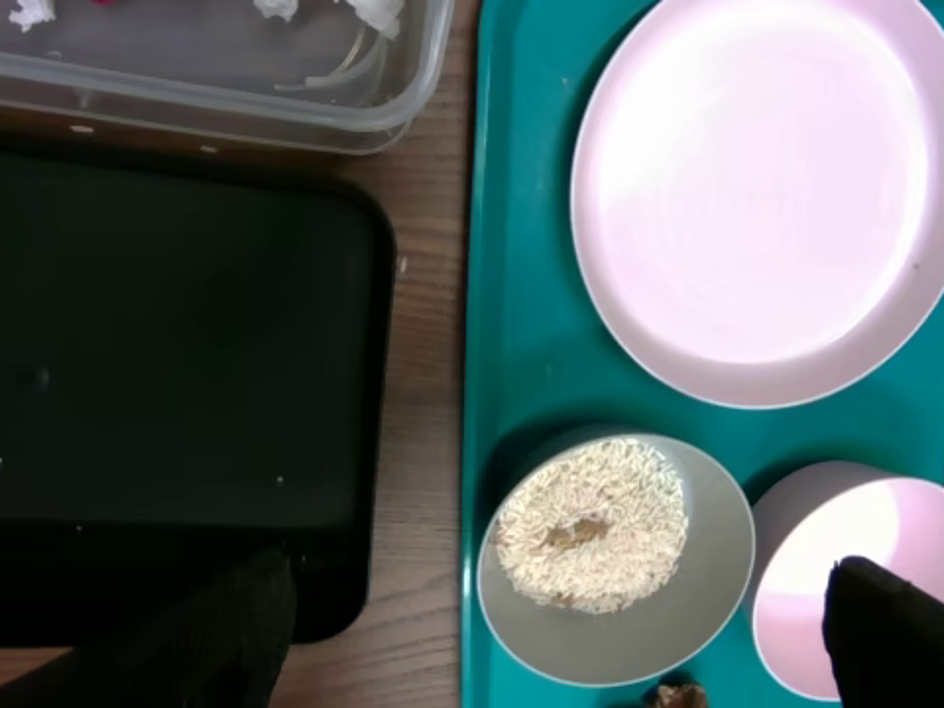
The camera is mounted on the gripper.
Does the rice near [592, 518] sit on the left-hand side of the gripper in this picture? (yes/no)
No.
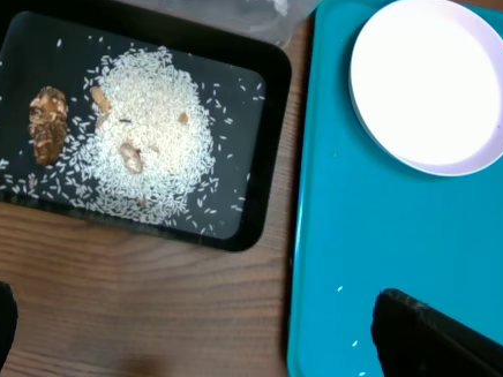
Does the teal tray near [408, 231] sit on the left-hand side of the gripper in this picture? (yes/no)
No.
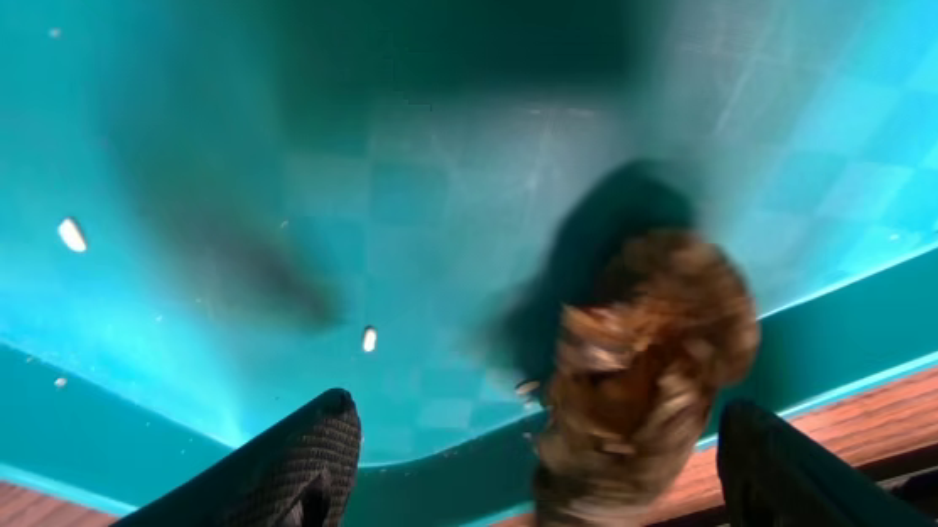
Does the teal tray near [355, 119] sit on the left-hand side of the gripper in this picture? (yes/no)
Yes.
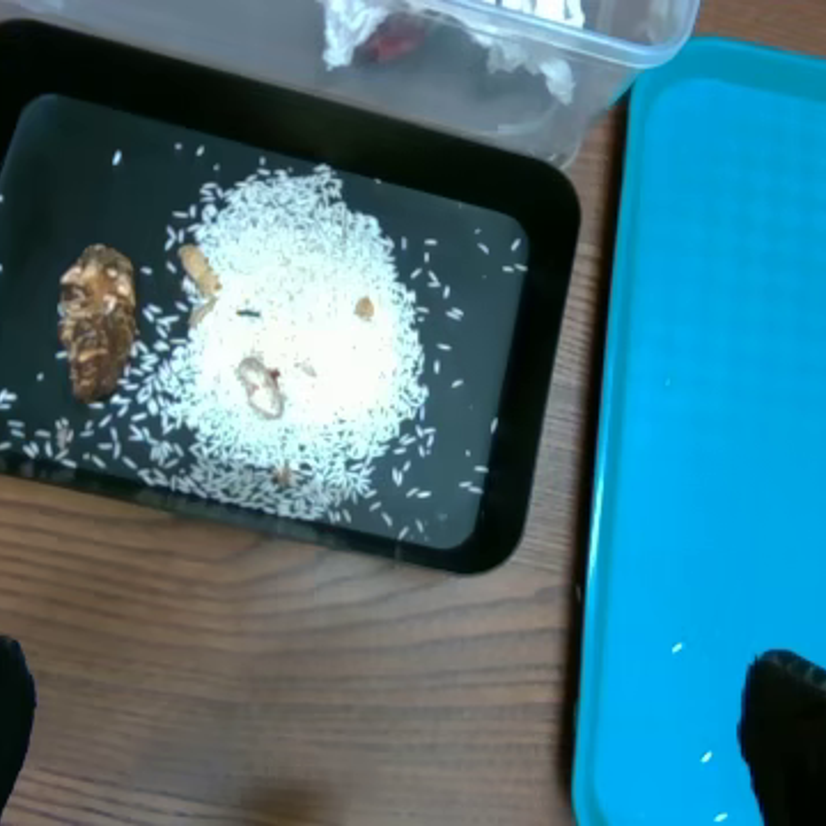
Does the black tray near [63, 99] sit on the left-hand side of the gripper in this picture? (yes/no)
Yes.
